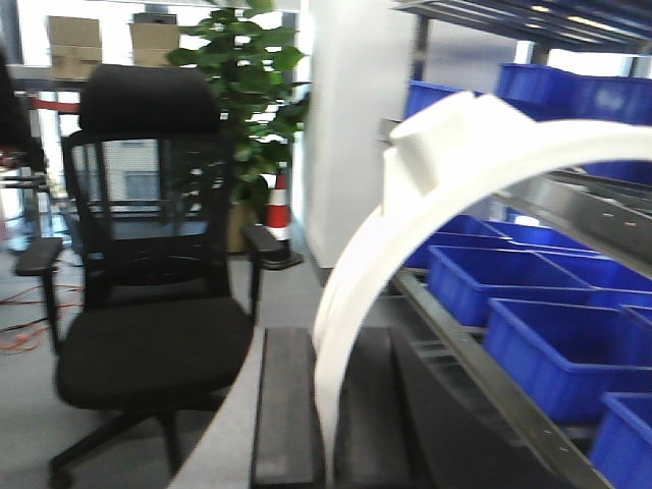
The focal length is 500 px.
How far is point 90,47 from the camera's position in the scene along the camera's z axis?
2605mm

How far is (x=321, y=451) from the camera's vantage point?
7.7 cm

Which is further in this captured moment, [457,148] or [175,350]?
[175,350]

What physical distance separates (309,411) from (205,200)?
64.31 inches

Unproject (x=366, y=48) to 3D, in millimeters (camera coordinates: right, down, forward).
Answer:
(187, -800, 2244)

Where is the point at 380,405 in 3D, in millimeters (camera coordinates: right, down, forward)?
(9, 29, 82)

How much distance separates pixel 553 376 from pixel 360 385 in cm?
106.5

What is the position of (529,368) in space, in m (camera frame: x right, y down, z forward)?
(0.439, 0.298, 1.089)

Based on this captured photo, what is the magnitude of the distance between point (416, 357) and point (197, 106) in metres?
1.595

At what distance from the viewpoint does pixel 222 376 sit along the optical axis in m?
1.257

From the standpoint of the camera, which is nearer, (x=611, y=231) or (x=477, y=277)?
(x=611, y=231)

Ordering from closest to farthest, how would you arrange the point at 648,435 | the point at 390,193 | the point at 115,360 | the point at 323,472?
the point at 323,472 → the point at 390,193 → the point at 648,435 → the point at 115,360

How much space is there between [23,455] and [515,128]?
5.857 feet

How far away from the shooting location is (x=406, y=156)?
0.098 meters

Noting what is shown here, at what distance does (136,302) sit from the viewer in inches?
63.80

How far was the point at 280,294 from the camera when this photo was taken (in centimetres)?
249.9

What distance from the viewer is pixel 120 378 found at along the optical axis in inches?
47.69

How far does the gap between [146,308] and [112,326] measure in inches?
4.83

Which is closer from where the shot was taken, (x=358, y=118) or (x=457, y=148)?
(x=457, y=148)

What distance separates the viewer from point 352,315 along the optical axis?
0.088 metres

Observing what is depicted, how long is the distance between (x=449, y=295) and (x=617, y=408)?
59.6 cm

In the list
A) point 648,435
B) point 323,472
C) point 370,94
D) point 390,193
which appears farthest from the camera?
point 370,94

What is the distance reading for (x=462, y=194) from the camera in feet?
0.286
